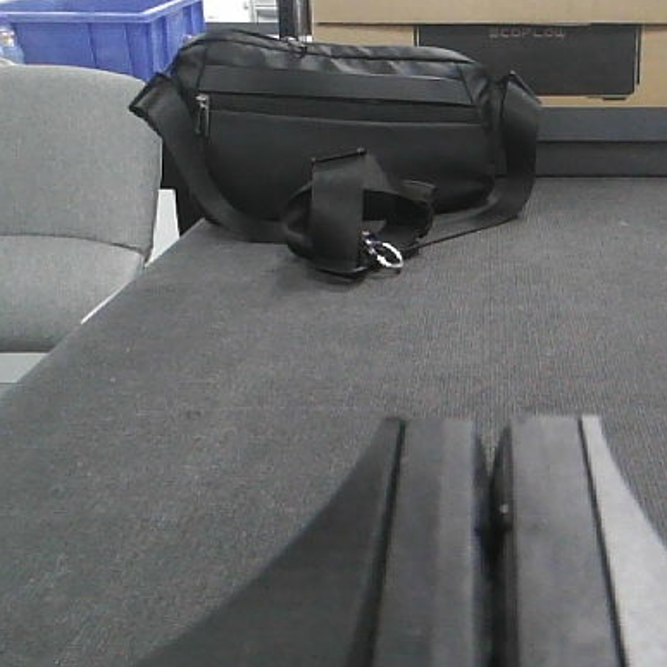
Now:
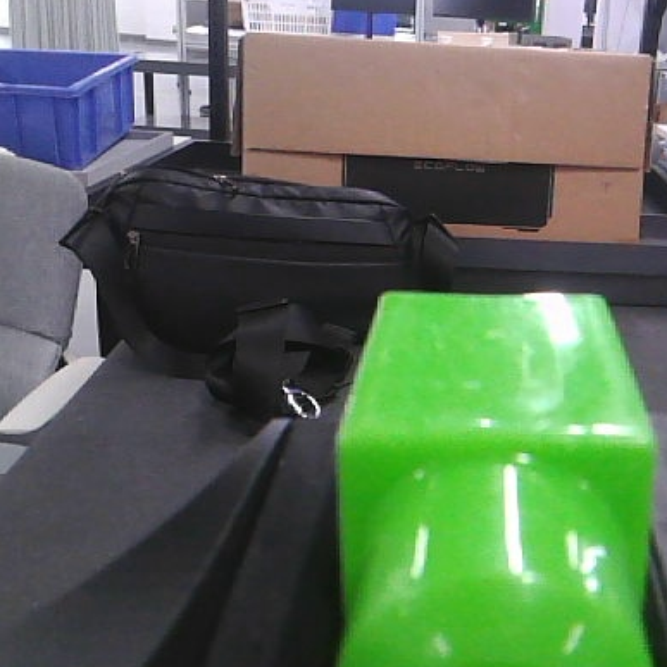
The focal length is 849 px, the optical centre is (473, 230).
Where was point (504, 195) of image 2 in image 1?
[587, 62]
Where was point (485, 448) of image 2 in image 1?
out of view
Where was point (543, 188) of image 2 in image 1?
[630, 52]
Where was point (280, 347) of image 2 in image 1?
[358, 196]
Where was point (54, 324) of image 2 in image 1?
[135, 235]
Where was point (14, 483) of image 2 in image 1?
[87, 329]
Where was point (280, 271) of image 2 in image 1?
[354, 131]
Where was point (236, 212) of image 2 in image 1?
[306, 70]
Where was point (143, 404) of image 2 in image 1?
[221, 262]
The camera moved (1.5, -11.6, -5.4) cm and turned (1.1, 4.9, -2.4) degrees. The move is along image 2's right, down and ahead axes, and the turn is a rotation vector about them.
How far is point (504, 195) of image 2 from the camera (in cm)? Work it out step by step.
Match in image 1: (587, 62)
Lens distortion: small
With the camera's turn undone = (587, 62) rotated by (-1.1, -4.9, 2.4) degrees = (520, 84)
Disparity in y = 84 - 195 = -111 px
Pixels from centre = 84 - 230 = -146 px
Depth = (focal length × move down - pixels from centre × move ahead) / disparity = (849 × (-11.6) - (-146) × (-5.4)) / (-111) = (-9848.4 - 788.4) / (-111) = -10636.8 / (-111) = 95.8 cm
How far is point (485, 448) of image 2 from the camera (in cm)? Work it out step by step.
Match in image 1: out of view, so can't triangulate
Depth ≈ 8.2 cm
